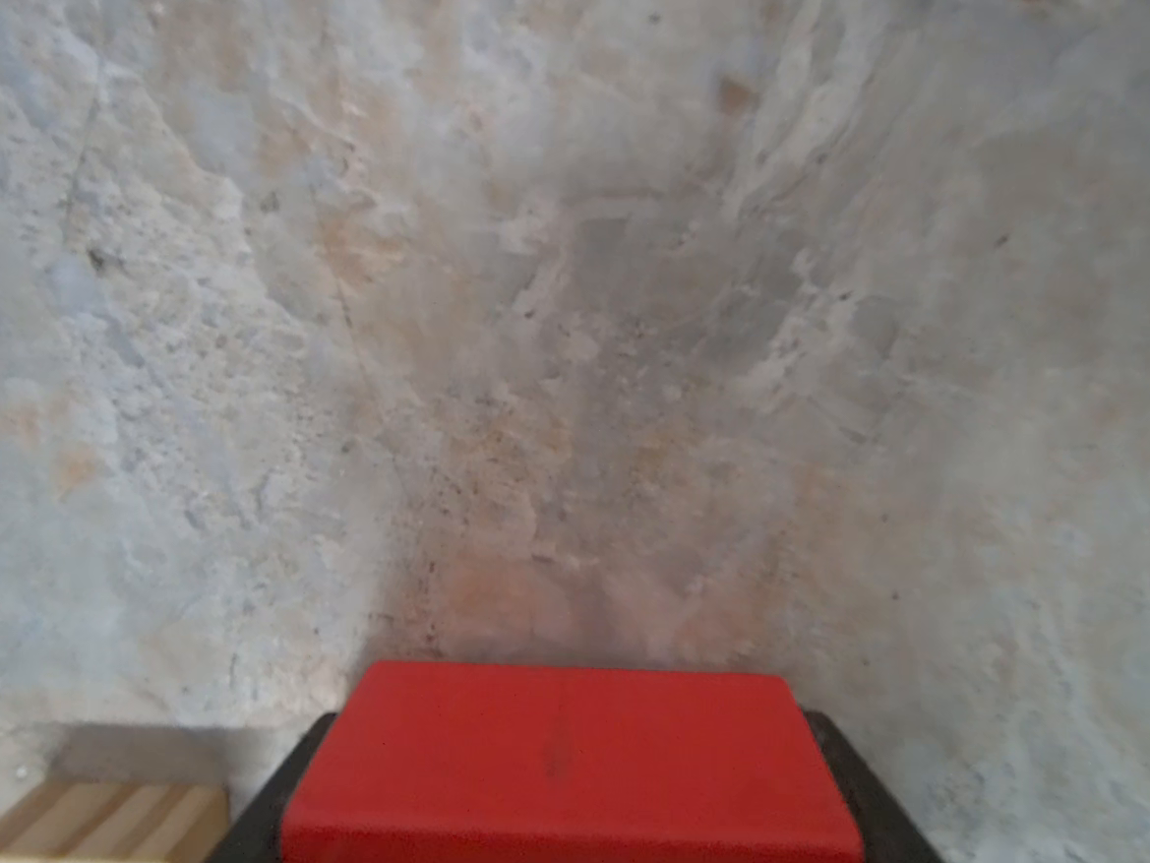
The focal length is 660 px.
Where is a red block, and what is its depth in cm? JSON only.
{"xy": [504, 789], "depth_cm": 7.4}
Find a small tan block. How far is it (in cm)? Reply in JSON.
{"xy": [90, 851], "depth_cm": 9.1}
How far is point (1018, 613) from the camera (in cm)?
9.7
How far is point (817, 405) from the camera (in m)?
0.094
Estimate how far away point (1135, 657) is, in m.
0.098
